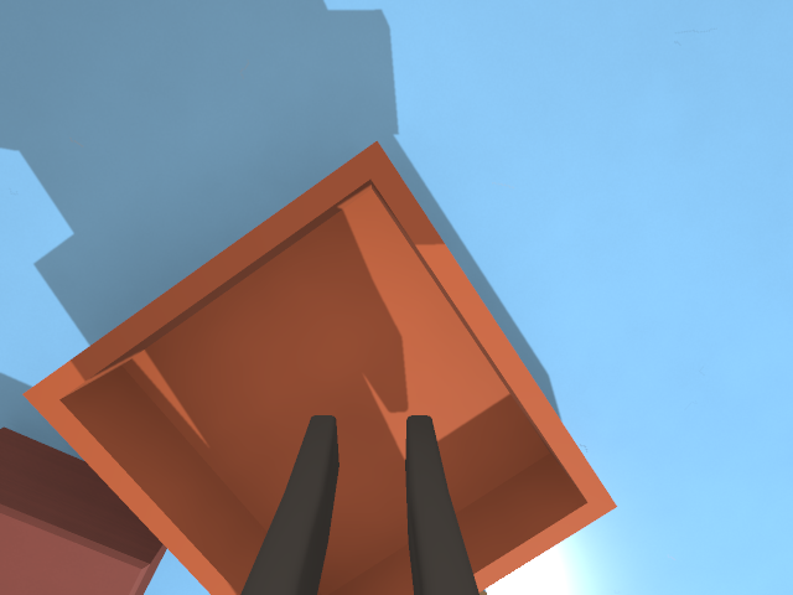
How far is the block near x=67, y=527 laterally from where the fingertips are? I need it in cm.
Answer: 9.2 cm left
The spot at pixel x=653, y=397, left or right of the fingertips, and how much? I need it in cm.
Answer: 10.6 cm right
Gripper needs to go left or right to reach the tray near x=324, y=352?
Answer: left
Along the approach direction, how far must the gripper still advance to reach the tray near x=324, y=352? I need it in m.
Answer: 0.022 m
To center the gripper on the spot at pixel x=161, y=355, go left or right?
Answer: left
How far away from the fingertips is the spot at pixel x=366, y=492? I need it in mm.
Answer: 34 mm
